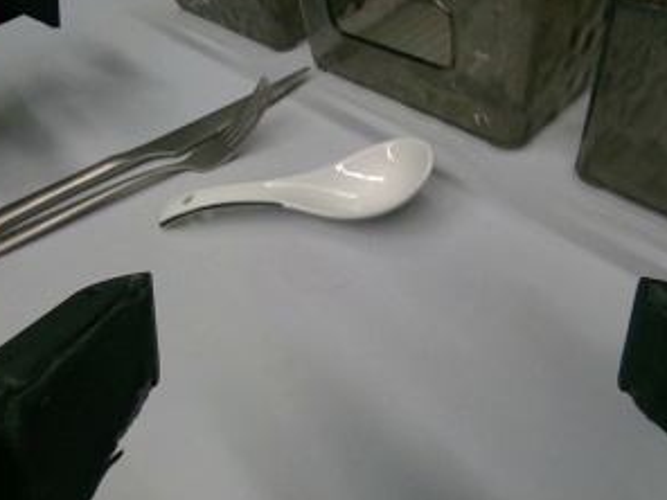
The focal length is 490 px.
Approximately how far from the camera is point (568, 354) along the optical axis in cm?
16.0

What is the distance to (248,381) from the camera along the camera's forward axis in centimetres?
17.8

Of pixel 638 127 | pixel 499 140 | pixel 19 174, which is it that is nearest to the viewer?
pixel 638 127

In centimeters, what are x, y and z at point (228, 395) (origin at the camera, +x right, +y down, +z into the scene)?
(-3.8, 5.2, 17.6)

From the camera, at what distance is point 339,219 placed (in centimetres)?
20.7

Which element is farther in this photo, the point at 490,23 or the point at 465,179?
the point at 465,179

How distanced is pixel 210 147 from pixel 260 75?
73 mm

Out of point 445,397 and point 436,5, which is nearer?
point 445,397

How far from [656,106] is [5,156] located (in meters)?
0.353

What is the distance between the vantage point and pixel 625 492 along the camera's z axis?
13.3 cm

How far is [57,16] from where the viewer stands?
11.74 inches

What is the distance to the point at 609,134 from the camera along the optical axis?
18.1 centimetres

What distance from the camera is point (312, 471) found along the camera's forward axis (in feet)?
0.503

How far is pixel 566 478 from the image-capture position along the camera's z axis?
0.138 metres

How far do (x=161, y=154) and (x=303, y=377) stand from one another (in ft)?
0.538

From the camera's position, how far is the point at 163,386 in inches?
7.23

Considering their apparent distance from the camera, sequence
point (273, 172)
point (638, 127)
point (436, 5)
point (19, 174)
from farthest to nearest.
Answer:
1. point (19, 174)
2. point (273, 172)
3. point (436, 5)
4. point (638, 127)

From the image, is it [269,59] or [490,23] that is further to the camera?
[269,59]

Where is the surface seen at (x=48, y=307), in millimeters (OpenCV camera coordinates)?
(-129, 26, 221)

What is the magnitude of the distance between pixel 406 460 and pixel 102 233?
0.185m

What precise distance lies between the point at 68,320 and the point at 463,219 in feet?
0.540

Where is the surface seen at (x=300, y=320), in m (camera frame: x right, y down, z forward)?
(-0.013, 0.028, 0.190)

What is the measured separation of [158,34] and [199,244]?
0.781 ft
